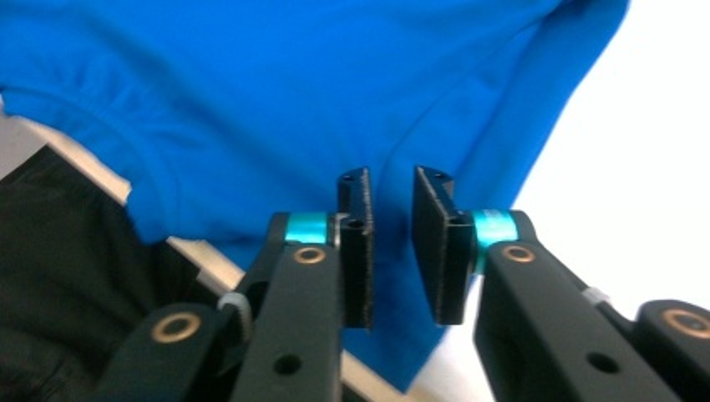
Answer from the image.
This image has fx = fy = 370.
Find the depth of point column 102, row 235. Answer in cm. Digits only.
35.2
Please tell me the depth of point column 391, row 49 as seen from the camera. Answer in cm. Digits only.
18.2
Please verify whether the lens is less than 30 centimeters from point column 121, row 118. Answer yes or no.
yes
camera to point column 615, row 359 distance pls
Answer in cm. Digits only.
4.9
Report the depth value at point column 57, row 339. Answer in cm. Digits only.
30.5
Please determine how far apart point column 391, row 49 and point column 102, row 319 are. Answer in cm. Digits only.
33.6
